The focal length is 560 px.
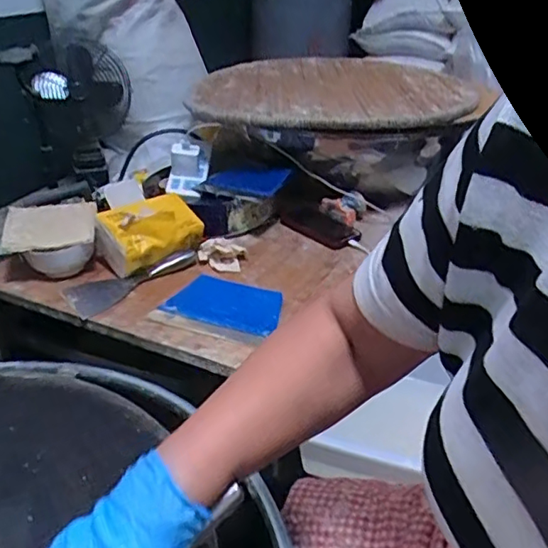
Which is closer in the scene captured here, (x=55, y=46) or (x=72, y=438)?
(x=72, y=438)

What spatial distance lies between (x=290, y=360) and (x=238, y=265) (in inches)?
20.76

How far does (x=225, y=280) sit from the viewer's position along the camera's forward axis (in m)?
0.890

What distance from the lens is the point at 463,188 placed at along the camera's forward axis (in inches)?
12.05

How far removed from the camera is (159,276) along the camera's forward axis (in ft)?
2.977

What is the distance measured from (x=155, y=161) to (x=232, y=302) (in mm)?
549

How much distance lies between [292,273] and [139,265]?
248 mm

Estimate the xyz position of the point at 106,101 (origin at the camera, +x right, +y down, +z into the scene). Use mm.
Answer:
(-350, -359, 1163)

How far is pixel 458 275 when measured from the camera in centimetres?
31.6

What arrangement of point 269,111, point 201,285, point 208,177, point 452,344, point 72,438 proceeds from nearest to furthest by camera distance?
point 452,344 < point 72,438 < point 201,285 < point 269,111 < point 208,177

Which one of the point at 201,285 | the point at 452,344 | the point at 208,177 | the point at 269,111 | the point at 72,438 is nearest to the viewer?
the point at 452,344

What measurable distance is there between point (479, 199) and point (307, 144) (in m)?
0.845

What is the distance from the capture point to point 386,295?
1.237 feet

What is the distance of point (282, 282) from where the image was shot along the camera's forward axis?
2.965ft

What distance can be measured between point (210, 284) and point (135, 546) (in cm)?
57.7

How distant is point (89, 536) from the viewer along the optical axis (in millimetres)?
341

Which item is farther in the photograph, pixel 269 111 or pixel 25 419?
pixel 269 111

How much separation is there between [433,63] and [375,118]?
1174mm

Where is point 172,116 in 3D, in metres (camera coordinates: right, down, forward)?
(-0.248, -0.382, 1.357)

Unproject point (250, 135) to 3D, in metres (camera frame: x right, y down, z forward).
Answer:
(-0.049, -0.288, 1.159)

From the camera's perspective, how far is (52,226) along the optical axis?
93.6 cm

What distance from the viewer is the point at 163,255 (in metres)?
0.915
